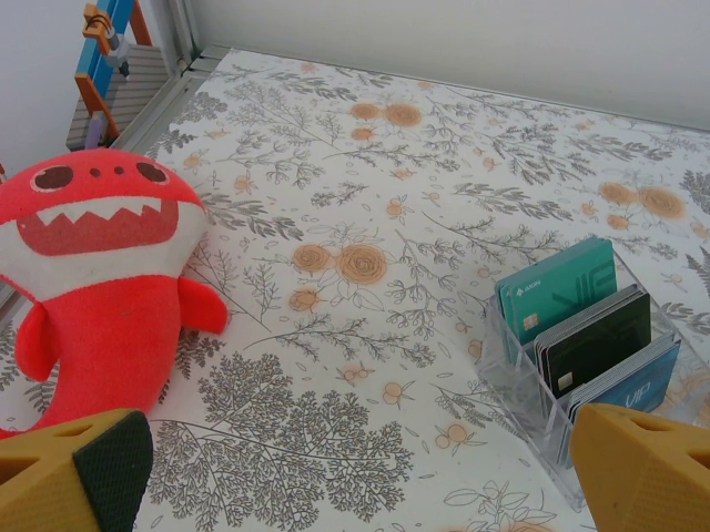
Between the spot at column 698, row 251 and the spot at column 408, row 498, which is further from where the shot was taken? -> The spot at column 698, row 251
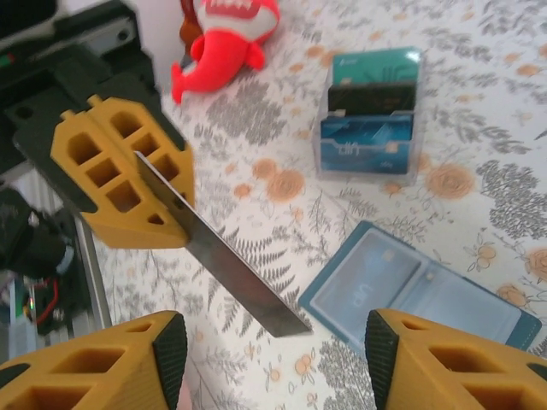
Between the spot at column 191, row 52 and the spot at column 190, row 16, which is further from where the shot was taken? -> The spot at column 190, row 16
